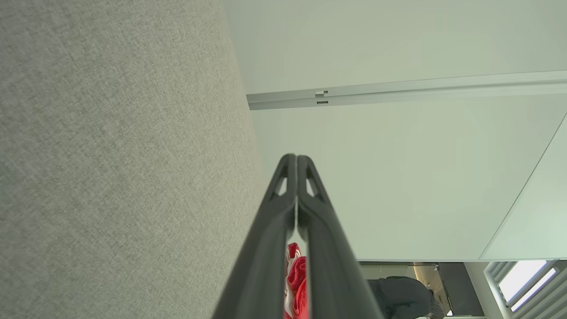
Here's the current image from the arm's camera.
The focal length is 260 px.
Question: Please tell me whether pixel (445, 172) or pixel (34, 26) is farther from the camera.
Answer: pixel (445, 172)

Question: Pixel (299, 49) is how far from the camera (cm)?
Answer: 65.5

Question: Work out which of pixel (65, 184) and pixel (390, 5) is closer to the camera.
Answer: pixel (65, 184)

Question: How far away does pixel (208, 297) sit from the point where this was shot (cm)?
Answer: 26.1

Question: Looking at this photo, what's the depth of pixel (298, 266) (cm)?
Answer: 54.9

